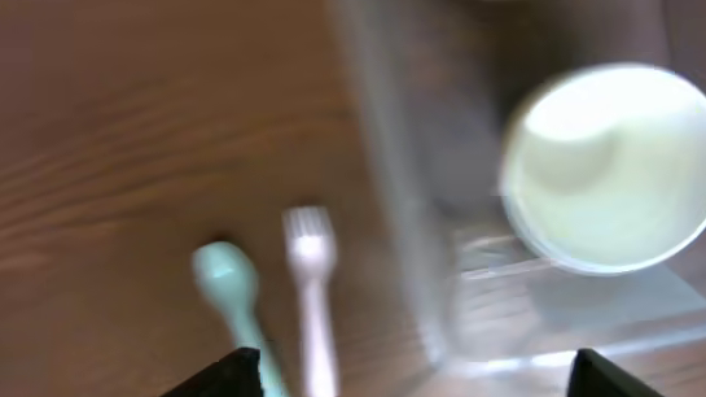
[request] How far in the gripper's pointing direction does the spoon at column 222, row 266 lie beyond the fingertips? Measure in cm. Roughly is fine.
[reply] Roughly 19 centimetres.
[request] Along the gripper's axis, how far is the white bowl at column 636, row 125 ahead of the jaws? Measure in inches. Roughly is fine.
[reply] Roughly 3 inches.
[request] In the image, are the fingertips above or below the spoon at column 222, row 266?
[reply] Below.
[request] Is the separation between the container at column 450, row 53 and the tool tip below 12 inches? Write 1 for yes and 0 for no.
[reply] 1
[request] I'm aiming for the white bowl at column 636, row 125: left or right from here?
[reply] Right.
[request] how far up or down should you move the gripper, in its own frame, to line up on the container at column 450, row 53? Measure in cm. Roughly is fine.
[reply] Up 5 centimetres.
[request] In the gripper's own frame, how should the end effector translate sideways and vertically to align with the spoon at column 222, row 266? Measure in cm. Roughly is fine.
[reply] Left 13 centimetres, down 9 centimetres.
